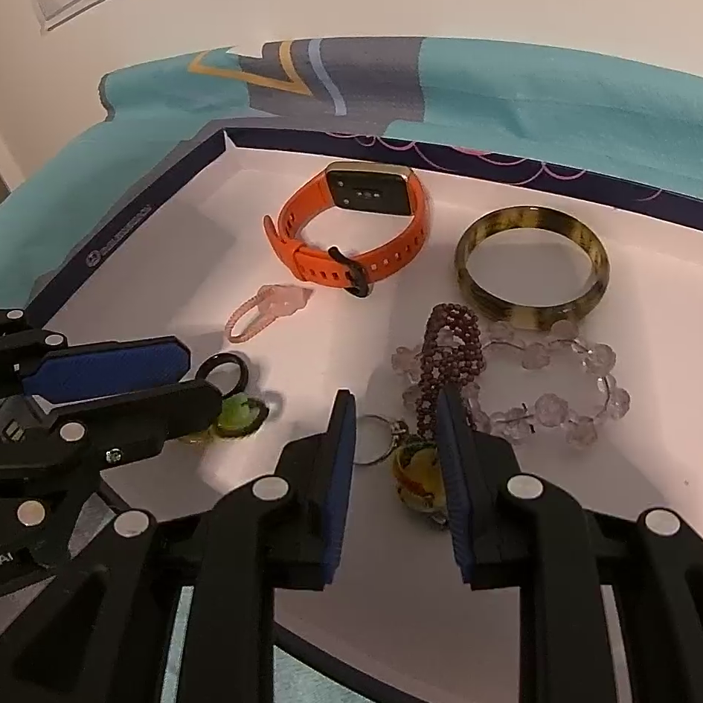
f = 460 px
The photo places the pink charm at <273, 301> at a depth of 18.2 centimeters.
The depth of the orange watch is 20.5 centimeters.
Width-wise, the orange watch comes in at 6.7 centimeters.
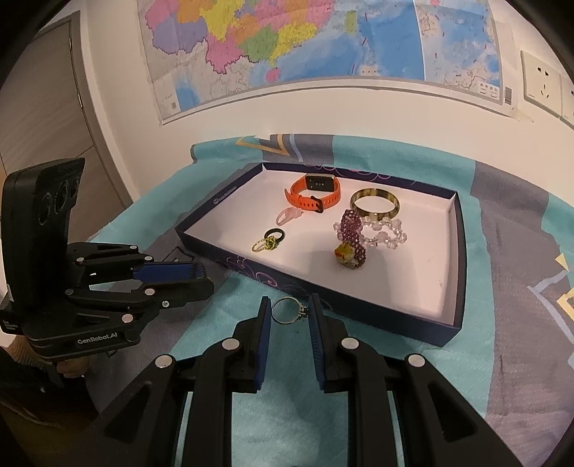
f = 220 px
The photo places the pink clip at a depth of 26.3 centimeters.
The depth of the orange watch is 29.3 centimeters.
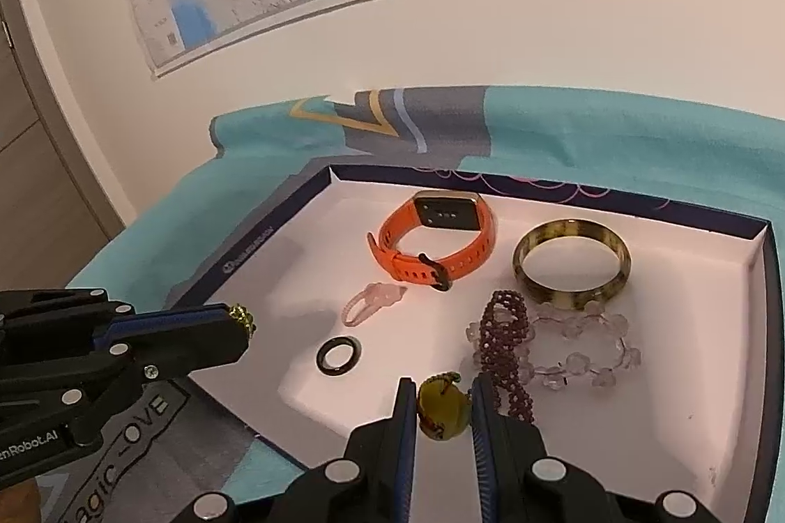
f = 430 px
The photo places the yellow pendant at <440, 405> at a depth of 12.3 centimeters.
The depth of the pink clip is 22.7 centimeters.
